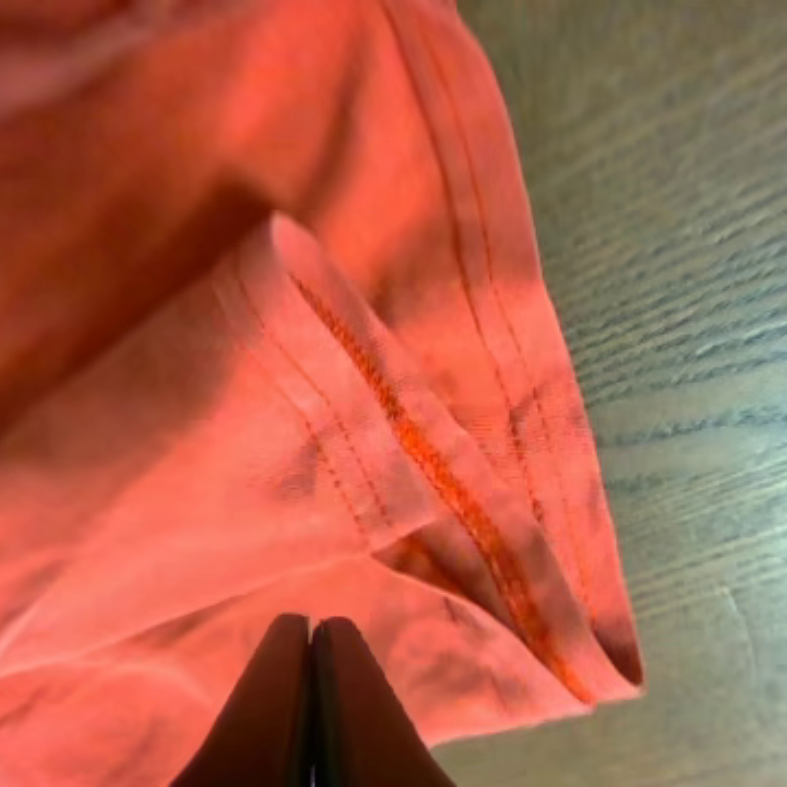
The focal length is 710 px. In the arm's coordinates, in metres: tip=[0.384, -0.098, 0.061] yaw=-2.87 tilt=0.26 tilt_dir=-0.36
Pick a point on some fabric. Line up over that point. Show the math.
Fabric: at (95, 381)
Going straight down, the gripper lands at: (370, 477)
Gap right in the image ≈ -0.064 m
Gap up in the image ≈ 0.017 m
Image right, in the arm's axes = (cos(yaw), sin(yaw)) = (cos(-2.87), sin(-2.87)) = (-0.963, -0.268)
Image up, in the arm's axes = (-sin(yaw), cos(yaw)) = (0.268, -0.963)
Move = gap right * image right + gap up * image up = -0.064 * (-0.963, -0.268) + 0.017 * (0.268, -0.963) = (0.066, 0.001) m
Goal = tip + move = (0.384, -0.098) + (0.066, 0.001) = (0.450, -0.097) m
Length of the move = sqrt(0.066^2 + 0.001^2) = 0.066 m
Lined up to begin with (within 0.02 m)? 0.066 >= 0.02, so no
